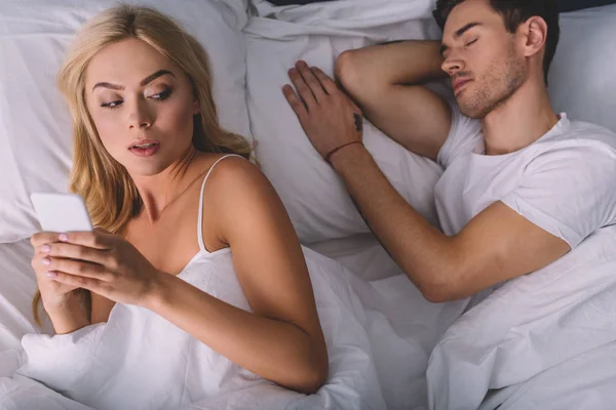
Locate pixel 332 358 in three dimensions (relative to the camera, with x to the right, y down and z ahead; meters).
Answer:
(0.05, 0.30, 1.25)

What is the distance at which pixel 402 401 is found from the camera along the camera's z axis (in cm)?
135

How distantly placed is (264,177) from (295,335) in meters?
0.31

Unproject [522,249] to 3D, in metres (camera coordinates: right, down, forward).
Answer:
(0.46, 0.10, 1.35)

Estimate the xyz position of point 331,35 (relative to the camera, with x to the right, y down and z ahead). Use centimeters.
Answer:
(6, -45, 168)

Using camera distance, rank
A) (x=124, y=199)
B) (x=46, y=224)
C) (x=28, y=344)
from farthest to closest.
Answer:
(x=124, y=199) → (x=28, y=344) → (x=46, y=224)

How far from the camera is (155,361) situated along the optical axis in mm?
1124

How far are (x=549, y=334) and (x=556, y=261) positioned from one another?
174 mm

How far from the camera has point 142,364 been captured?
1.13m

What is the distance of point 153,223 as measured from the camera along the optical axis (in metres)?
1.38

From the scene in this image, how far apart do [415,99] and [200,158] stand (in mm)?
610

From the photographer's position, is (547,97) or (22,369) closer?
(22,369)

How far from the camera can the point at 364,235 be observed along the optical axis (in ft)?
5.66

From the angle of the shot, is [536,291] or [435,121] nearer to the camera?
[536,291]

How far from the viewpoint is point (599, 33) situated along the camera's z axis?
1715mm

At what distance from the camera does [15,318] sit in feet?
4.53

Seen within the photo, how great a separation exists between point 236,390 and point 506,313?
618mm

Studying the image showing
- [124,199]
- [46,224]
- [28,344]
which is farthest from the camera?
[124,199]

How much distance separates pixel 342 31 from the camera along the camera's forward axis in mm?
1669

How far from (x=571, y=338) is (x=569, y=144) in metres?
0.43

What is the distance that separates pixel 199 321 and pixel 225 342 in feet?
0.19

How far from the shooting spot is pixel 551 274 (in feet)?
4.52

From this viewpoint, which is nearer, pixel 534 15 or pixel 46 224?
pixel 46 224
